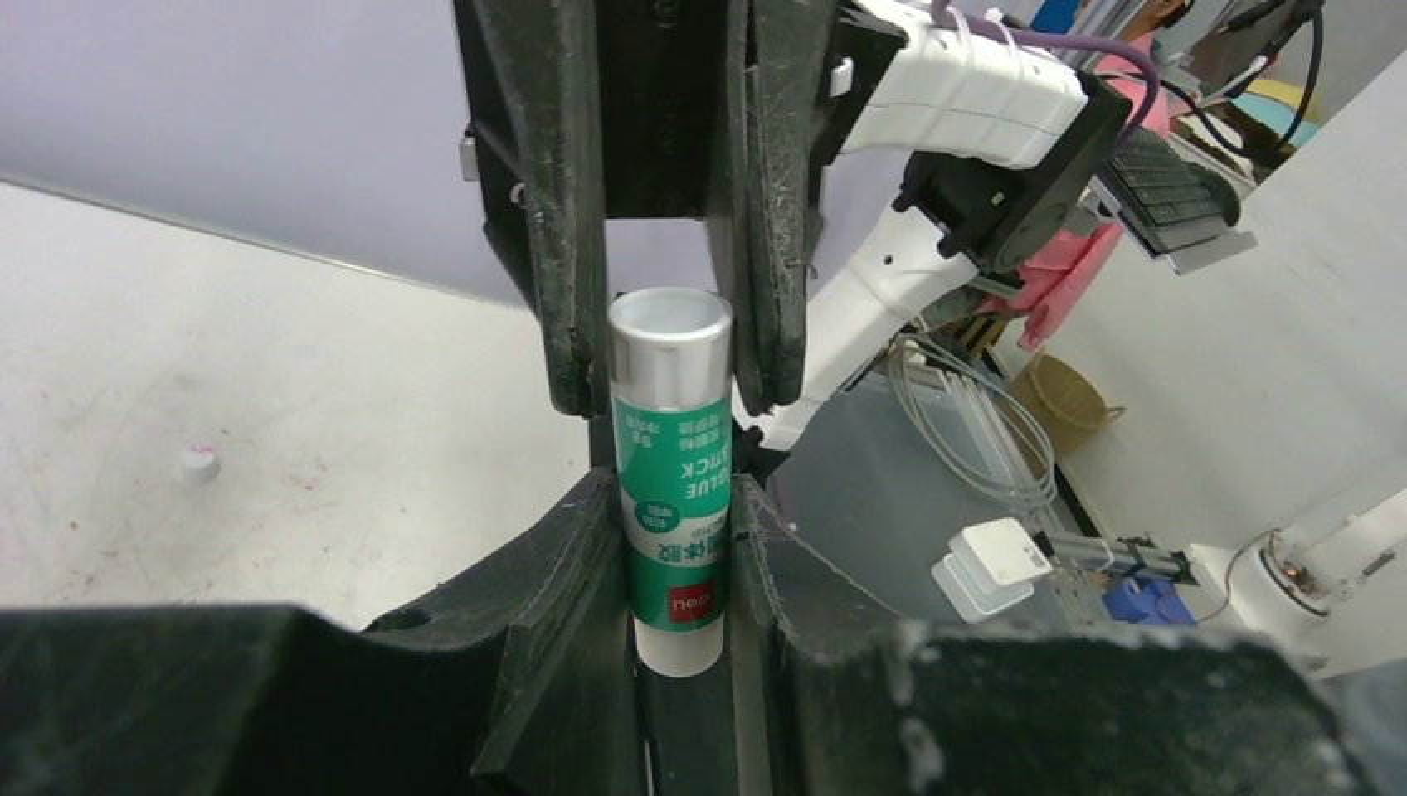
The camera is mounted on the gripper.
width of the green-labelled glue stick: 2 centimeters
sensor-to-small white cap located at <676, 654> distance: 14 centimeters
